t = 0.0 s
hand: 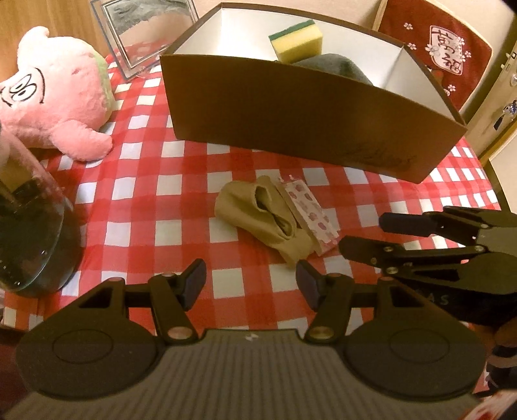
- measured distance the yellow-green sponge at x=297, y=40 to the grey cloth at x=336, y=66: 0.07 metres.
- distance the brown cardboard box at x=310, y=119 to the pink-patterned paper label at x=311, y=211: 0.09 metres.
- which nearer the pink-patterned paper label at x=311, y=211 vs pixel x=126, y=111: The pink-patterned paper label at x=311, y=211.
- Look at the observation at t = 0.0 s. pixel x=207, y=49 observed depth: 0.31 metres.
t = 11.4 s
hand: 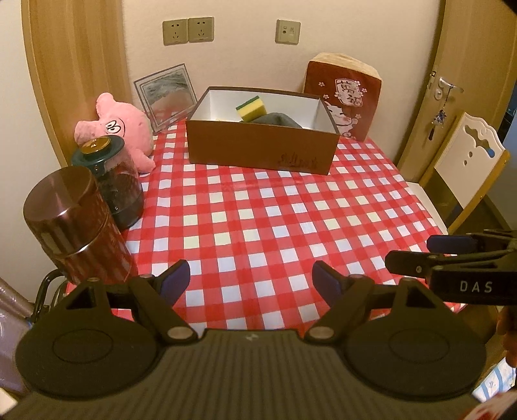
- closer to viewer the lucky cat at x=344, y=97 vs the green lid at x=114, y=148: The green lid.
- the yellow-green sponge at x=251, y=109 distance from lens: 0.60 metres.
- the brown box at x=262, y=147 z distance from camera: 0.53 metres.
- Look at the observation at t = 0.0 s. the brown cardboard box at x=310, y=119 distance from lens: 0.23 metres.
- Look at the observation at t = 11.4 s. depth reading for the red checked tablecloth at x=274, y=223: 0.46 metres.
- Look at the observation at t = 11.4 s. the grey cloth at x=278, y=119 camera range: 0.61 metres.
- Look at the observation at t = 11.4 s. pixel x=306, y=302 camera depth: 0.34 metres.
